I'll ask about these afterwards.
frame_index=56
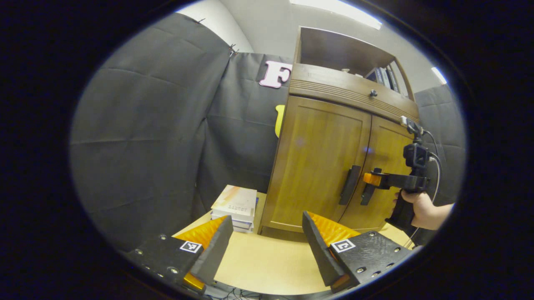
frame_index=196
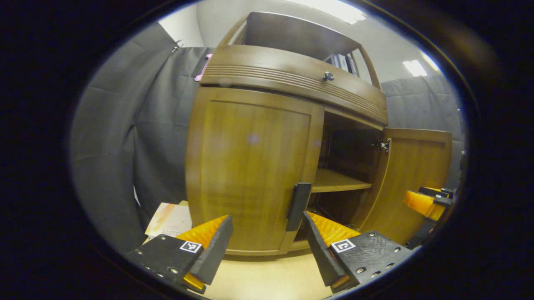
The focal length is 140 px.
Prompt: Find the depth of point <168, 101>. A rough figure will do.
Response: 22 inches

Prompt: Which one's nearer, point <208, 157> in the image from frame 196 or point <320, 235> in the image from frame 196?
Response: point <320, 235> in the image from frame 196

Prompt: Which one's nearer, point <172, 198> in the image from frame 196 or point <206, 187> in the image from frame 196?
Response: point <206, 187> in the image from frame 196

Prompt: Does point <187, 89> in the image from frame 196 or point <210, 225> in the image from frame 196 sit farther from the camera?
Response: point <187, 89> in the image from frame 196

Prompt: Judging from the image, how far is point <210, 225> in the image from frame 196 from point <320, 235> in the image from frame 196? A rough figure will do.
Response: 4 inches

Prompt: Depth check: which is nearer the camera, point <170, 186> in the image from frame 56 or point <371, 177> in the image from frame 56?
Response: point <371, 177> in the image from frame 56

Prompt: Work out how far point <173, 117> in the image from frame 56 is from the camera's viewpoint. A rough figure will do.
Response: 28 inches

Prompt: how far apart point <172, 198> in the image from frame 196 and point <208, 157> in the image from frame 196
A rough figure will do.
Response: 29 inches

